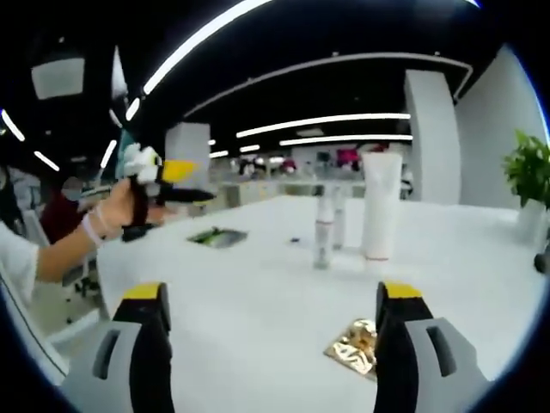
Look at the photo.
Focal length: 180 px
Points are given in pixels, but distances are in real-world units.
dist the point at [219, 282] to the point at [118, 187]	233 mm
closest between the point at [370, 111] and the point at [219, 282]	The point at [219, 282]
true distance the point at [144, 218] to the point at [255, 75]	3224 mm
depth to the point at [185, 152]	3918 mm
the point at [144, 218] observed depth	265 mm
